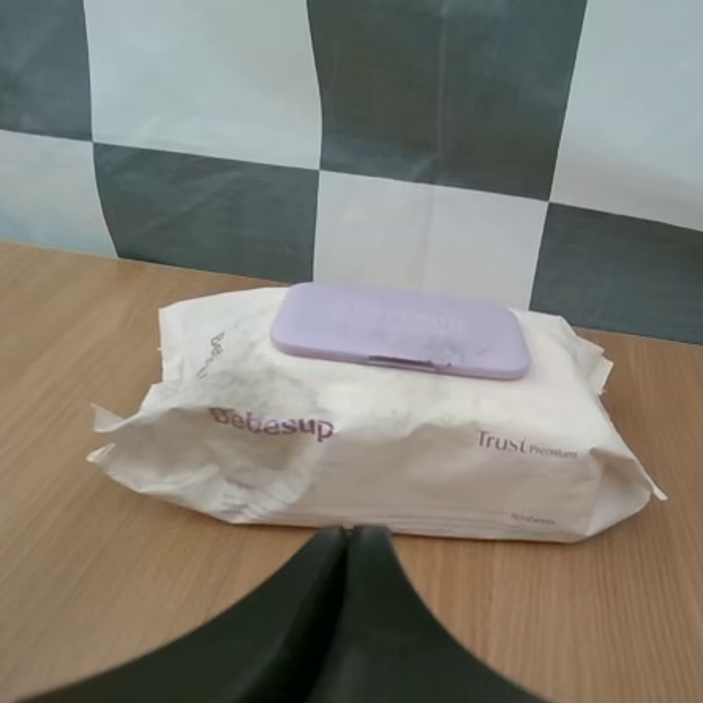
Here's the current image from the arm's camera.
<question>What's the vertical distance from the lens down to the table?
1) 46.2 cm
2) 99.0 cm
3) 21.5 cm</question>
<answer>3) 21.5 cm</answer>
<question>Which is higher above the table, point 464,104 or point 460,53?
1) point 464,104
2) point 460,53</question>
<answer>2) point 460,53</answer>
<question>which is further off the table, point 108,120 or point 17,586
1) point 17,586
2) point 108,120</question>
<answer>2) point 108,120</answer>
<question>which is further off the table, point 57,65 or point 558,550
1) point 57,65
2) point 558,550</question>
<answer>1) point 57,65</answer>
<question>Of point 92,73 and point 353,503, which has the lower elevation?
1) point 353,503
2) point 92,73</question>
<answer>1) point 353,503</answer>
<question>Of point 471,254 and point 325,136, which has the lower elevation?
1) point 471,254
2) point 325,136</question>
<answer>1) point 471,254</answer>
